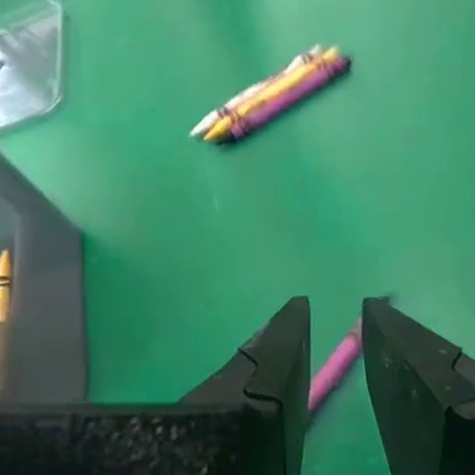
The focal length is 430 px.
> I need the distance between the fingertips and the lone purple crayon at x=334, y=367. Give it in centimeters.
7.3
